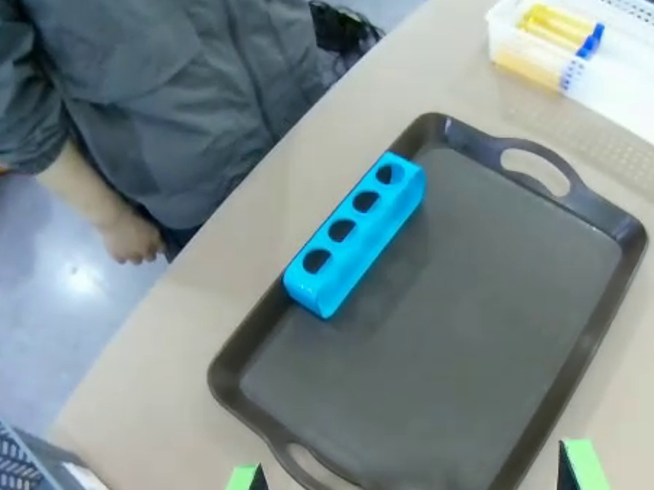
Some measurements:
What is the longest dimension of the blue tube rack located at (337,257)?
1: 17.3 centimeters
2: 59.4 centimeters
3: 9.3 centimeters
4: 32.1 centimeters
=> 1
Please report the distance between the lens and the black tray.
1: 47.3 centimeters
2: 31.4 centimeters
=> 1
